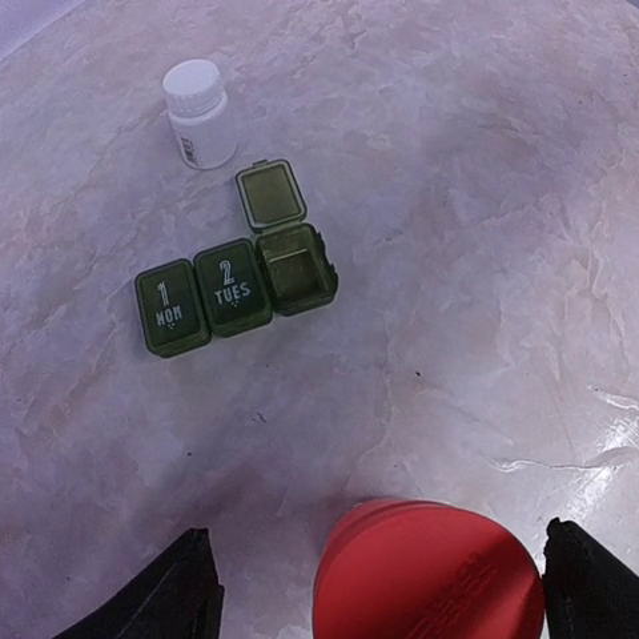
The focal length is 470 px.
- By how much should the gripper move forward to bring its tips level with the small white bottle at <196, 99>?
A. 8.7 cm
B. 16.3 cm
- B
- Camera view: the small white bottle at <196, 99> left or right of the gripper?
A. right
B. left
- B
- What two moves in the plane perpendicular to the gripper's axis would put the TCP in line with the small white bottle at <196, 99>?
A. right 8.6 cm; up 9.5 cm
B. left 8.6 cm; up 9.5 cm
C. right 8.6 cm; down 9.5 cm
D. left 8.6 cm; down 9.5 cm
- B
